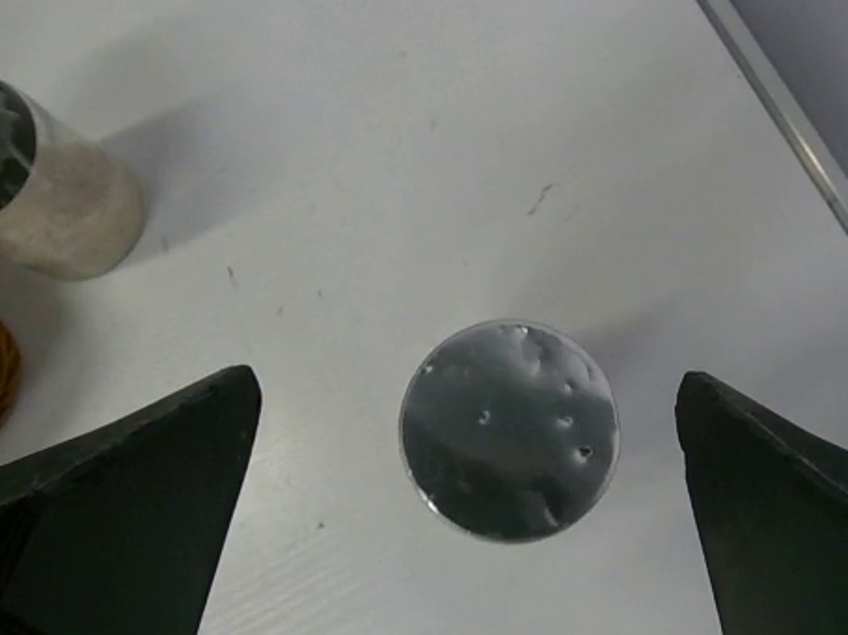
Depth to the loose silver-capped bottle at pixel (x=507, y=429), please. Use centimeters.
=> 18.4 cm
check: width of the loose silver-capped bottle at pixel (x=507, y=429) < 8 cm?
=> yes
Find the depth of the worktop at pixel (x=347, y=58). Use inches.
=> 14.3 in
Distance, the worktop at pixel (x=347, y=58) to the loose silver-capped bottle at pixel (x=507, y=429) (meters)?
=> 0.247 m
